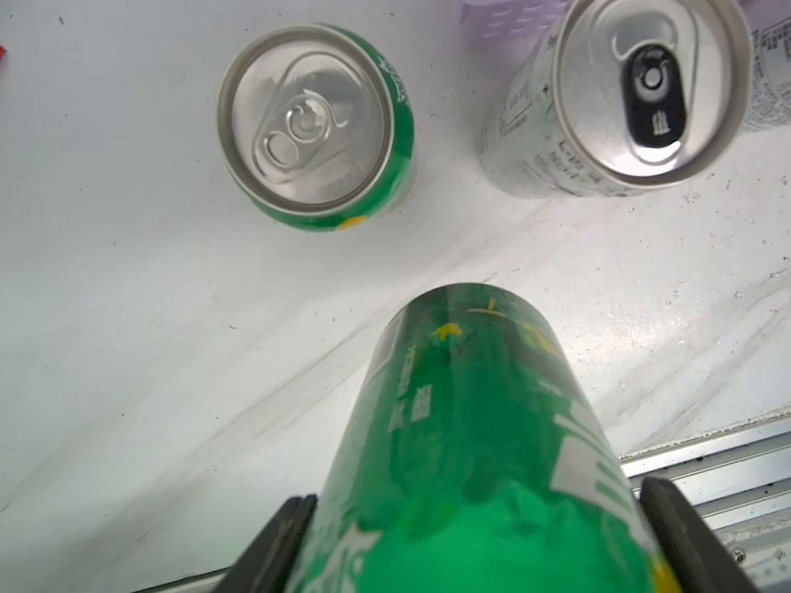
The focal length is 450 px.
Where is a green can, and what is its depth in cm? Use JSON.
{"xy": [314, 111], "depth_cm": 13.9}
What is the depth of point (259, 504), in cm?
27.0
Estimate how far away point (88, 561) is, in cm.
26.5
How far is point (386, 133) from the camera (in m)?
0.14
